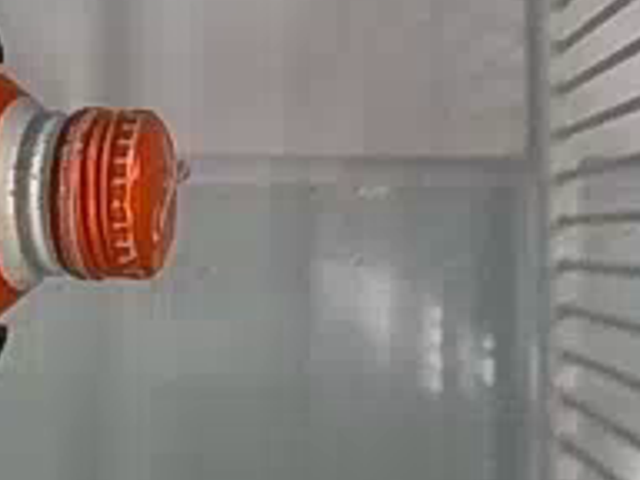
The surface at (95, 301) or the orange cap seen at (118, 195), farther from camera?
surface at (95, 301)
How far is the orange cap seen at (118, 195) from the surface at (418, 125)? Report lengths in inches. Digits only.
7.5
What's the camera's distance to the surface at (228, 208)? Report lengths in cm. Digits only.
30.9
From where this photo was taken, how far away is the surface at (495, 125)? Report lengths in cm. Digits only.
30.6
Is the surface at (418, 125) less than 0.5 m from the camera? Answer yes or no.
yes
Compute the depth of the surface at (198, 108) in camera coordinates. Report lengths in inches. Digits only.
11.8
